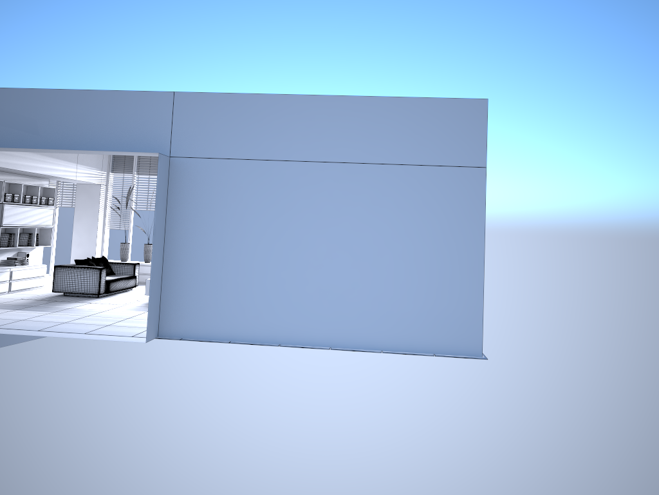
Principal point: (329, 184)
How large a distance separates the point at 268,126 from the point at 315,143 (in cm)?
63

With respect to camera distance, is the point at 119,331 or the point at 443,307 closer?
the point at 443,307

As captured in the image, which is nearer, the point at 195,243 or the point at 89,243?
the point at 195,243

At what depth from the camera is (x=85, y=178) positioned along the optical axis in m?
12.7

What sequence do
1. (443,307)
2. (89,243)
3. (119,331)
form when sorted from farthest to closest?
1. (89,243)
2. (119,331)
3. (443,307)

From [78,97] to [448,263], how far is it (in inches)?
201

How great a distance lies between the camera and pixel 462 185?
6.79 m

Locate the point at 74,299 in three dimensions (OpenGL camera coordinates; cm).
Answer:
(-441, -199, -983)

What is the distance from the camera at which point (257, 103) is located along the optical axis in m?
7.09

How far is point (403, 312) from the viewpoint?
672 cm

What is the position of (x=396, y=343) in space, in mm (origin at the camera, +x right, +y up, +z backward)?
(794, -1873, -6698)

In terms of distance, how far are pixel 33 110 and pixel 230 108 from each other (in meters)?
2.61

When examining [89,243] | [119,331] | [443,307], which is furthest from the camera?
[89,243]

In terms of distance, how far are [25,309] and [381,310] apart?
18.1 ft

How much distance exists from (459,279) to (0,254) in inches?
347

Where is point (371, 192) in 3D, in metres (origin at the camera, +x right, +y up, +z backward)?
(0.50, -0.10, -6.87)

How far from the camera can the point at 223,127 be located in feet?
23.3

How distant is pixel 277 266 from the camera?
6895 mm

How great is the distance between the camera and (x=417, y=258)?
6759 millimetres

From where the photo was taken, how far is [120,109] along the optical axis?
7.23 meters

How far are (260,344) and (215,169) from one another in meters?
2.20

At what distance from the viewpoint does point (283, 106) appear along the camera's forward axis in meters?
7.06

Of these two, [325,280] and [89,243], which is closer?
[325,280]
